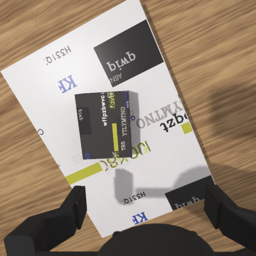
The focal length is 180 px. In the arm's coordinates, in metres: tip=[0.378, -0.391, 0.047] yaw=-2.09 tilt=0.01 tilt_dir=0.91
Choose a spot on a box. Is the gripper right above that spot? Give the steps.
Box: pixel (104, 124)
Going straight down, the gripper lands at: (141, 164)
Offset right in the image ~ -0.035 m
Offset up in the image ~ 0.050 m
Image right, in the arm's axes = (cos(yaw), sin(yaw)) = (cos(-2.09), sin(-2.09)) = (-0.496, -0.868)
Image up, in the arm's axes = (-sin(yaw), cos(yaw)) = (0.868, -0.496)
Move = offset right * image right + offset up * image up = -0.035 * (-0.496, -0.868) + 0.050 * (0.868, -0.496) = (0.061, 0.006) m
Goal = tip + move = (0.378, -0.391) + (0.061, 0.006) = (0.439, -0.385) m
Distance to move = sqrt(0.061**2 + 0.006**2) = 0.061 m
Lined up (within 0.02 m)? 0.061 >= 0.02, so no
